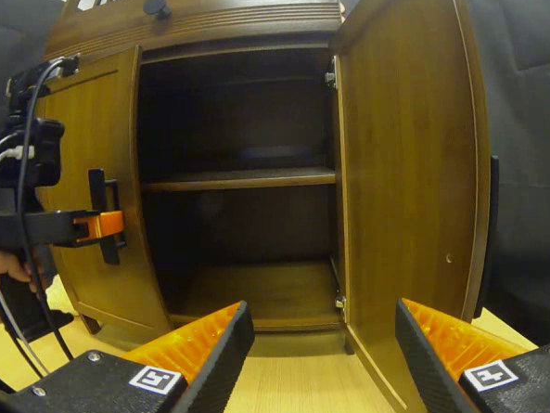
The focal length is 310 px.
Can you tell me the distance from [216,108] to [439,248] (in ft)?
2.270

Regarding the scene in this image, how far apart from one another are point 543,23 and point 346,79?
0.724 m

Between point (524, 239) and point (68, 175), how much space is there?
3.342 ft

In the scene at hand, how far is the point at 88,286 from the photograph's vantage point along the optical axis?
0.441 metres

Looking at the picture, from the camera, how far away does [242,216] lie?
0.824 metres

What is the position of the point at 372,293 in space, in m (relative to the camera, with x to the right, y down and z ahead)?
(0.109, 0.119, 0.323)

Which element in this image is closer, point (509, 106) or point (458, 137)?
point (458, 137)

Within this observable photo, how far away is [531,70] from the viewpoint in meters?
0.498

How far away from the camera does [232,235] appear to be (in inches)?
33.05

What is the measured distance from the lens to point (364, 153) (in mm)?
308

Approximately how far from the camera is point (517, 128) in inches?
23.37

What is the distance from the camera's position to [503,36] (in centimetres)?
57.0

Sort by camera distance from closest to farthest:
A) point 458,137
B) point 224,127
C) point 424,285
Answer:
point 458,137 → point 424,285 → point 224,127

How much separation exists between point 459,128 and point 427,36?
7.4cm

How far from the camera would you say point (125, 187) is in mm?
368

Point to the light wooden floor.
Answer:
(302, 407)

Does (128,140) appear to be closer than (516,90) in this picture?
Yes

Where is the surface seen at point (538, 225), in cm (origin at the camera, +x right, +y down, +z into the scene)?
(65.7, 8.3, 53.8)
